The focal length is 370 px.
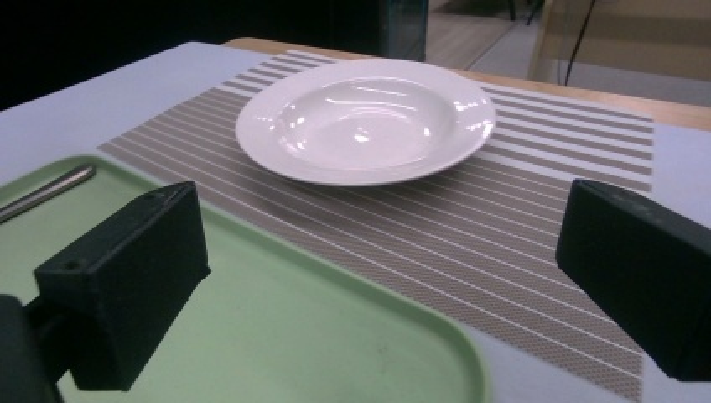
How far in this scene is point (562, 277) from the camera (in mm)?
211

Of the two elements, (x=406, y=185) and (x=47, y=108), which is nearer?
(x=406, y=185)

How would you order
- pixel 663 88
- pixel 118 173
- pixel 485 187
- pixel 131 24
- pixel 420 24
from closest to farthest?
pixel 485 187
pixel 118 173
pixel 131 24
pixel 663 88
pixel 420 24

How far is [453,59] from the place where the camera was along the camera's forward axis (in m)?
2.331

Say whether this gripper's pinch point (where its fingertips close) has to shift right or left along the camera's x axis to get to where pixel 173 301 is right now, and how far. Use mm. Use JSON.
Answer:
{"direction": "left", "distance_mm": 43}

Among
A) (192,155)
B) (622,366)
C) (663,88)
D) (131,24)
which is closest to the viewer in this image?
(622,366)

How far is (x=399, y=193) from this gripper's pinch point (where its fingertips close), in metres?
0.165

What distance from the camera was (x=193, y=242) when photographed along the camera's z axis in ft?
0.247

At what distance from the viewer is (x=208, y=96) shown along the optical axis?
42.9cm

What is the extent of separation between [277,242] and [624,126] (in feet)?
1.065

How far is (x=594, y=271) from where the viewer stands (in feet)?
0.239

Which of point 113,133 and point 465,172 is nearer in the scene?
point 465,172

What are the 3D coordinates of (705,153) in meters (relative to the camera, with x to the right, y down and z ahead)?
(0.281, -0.038, 0.291)

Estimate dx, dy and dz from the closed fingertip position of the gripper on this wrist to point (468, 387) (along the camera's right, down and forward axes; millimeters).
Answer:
(43, 77, 51)

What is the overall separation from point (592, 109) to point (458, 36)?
8.597 ft

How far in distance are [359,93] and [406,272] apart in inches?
8.50

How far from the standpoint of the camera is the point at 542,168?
0.290 m

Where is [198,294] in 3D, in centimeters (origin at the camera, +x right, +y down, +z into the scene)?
(-9.1, 5.5, 21.3)

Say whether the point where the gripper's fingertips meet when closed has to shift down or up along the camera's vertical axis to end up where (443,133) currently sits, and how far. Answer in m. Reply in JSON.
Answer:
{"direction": "up", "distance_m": 0.062}

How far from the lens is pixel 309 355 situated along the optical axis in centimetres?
18.1

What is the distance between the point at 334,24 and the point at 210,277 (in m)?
1.321

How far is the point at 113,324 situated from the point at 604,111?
42.2 centimetres

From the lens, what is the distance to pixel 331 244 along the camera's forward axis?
9.48 inches

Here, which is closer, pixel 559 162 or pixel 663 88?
pixel 559 162

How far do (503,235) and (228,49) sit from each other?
500 millimetres

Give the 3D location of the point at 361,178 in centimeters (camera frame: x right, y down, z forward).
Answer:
(0.4, -1.4, 23.6)

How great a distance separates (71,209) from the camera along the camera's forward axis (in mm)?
281
